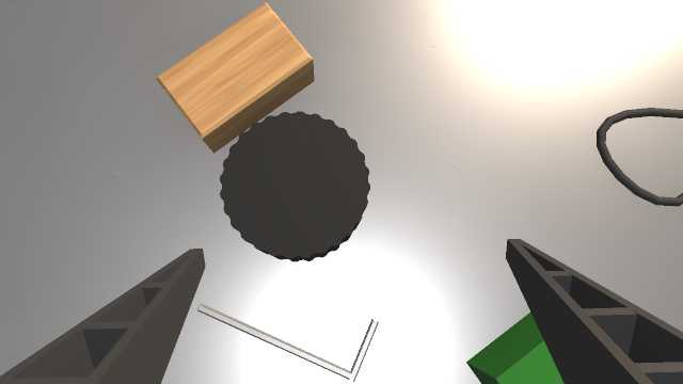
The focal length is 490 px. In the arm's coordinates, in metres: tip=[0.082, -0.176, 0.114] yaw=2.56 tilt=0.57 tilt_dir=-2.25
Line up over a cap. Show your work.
Cap: at (295, 186)
Spot straight below the gripper: (341, 265)
Error right in the image ≈ -0.019 m
Error up in the image ≈ 0.031 m
Image right, in the arm's axes = (cos(yaw), sin(yaw)) = (cos(2.56), sin(2.56)) = (-0.836, 0.549)
Image up, in the arm's axes = (-sin(yaw), cos(yaw)) = (-0.549, -0.836)
Move = error right × image right + error up × image up = -0.019 × (-0.836, 0.549) + 0.031 × (-0.549, -0.836) = (-0.001, -0.036) m
Goal = tip + move = (0.082, -0.176) + (-0.001, -0.036) = (0.081, -0.212) m
Distance to move = √((-0.001)² + (-0.036)²) = 0.036 m
Lined up before moving (within 0.02 m)? 0.036 ≥ 0.02, so no
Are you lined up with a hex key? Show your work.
Hex key: at (295, 349)
Spot straight below the gripper: (341, 265)
Error right in the image ≈ -0.022 m
Error up in the image ≈ -0.035 m
Image right, in the arm's axes = (cos(yaw), sin(yaw)) = (cos(2.56), sin(2.56)) = (-0.836, 0.549)
Image up, in the arm's axes = (-sin(yaw), cos(yaw)) = (-0.549, -0.836)
Move = error right × image right + error up × image up = -0.022 × (-0.836, 0.549) + (-0.035) × (-0.549, -0.836) = (0.038, 0.017) m
Goal = tip + move = (0.082, -0.176) + (0.038, 0.017) = (0.120, -0.159) m
Distance to move = √(0.038² + 0.017²) = 0.042 m
Lined up (within 0.02 m)? 0.042 ≥ 0.02, so no
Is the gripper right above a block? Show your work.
Block: at (517, 357)
Spot straight below the gripper: (341, 265)
Error right in the image ≈ 0.062 m
Error up in the image ≈ -0.037 m
Image right, in the arm's axes = (cos(yaw), sin(yaw)) = (cos(2.56), sin(2.56)) = (-0.836, 0.549)
Image up, in the arm's axes = (-sin(yaw), cos(yaw)) = (-0.549, -0.836)
Move = error right × image right + error up × image up = 0.062 × (-0.836, 0.549) + (-0.037) × (-0.549, -0.836) = (-0.032, 0.065) m
Goal = tip + move = (0.082, -0.176) + (-0.032, 0.065) = (0.050, -0.111) m
Distance to move = √((-0.032)² + 0.065²) = 0.072 m
Lined up (within 0.02 m)? 0.072 ≥ 0.02, so no
